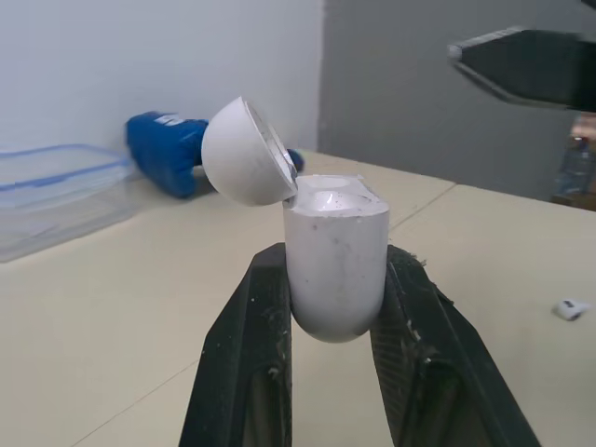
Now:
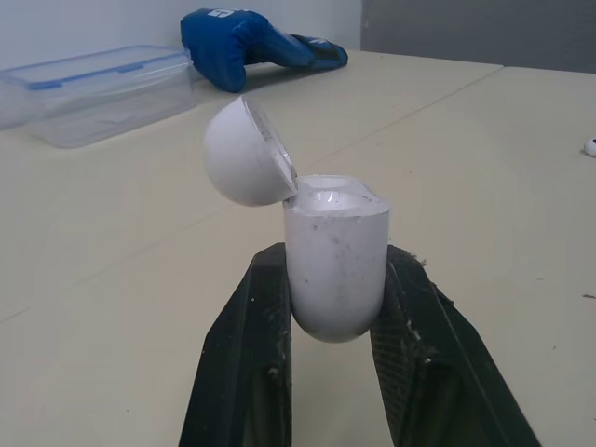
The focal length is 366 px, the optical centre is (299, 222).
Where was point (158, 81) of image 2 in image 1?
[89, 191]
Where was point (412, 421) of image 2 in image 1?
on the gripper
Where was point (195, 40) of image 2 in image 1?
[139, 144]
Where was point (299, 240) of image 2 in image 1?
moved
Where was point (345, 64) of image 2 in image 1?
[298, 171]
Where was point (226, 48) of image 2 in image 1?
[173, 156]
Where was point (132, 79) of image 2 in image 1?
[56, 190]
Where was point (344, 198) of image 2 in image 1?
moved
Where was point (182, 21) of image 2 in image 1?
[127, 123]
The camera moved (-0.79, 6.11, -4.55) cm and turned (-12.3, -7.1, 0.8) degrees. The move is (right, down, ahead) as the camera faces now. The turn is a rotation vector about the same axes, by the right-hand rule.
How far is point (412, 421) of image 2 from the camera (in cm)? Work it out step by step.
Match in image 1: it moves with the camera, so can't triangulate
Estimated depth ~ 6.4 cm
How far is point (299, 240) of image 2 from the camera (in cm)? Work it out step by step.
Match in image 1: it moved, so can't triangulate
Estimated depth ~ 7.0 cm
